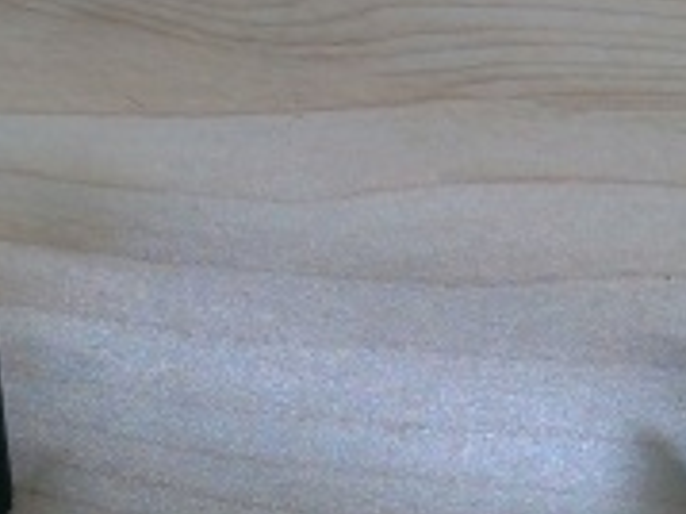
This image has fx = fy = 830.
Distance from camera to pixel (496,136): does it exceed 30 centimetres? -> No
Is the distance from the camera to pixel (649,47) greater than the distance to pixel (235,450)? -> Yes
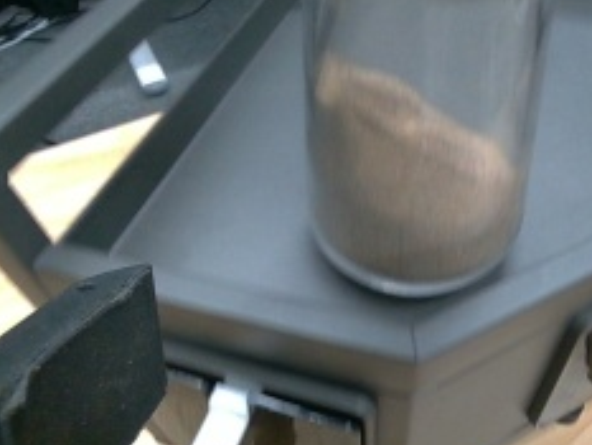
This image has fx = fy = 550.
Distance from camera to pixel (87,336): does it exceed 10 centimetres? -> No
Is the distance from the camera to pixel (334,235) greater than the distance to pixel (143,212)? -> No
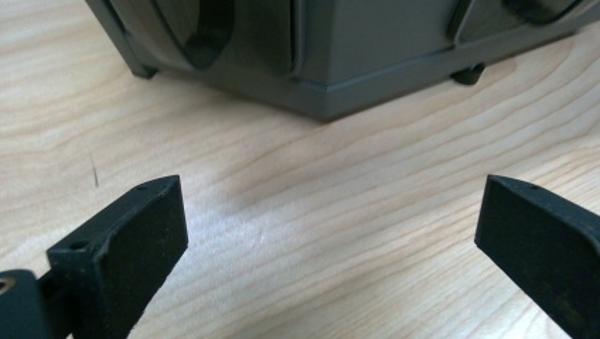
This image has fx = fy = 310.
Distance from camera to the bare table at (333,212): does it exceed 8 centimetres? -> Yes
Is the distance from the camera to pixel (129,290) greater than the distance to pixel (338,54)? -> No
